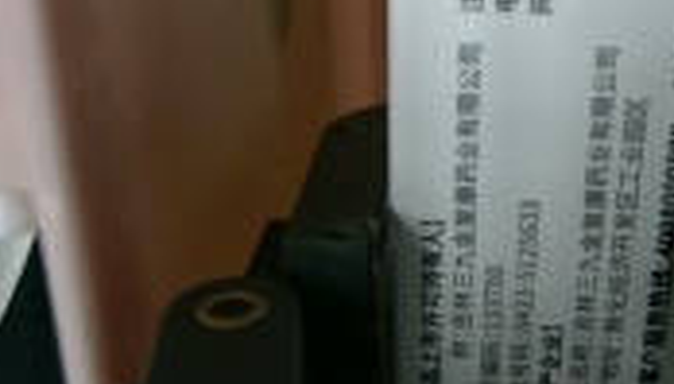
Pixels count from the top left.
the spot at (x=648, y=5) depth - 70 mm
the spot at (x=451, y=48) distance from lens - 74 mm
camera-to-spot at (x=536, y=106) distance - 74 mm
deeper object, the spot at (x=327, y=1) vs the spot at (x=83, y=215) - The spot at (x=327, y=1)
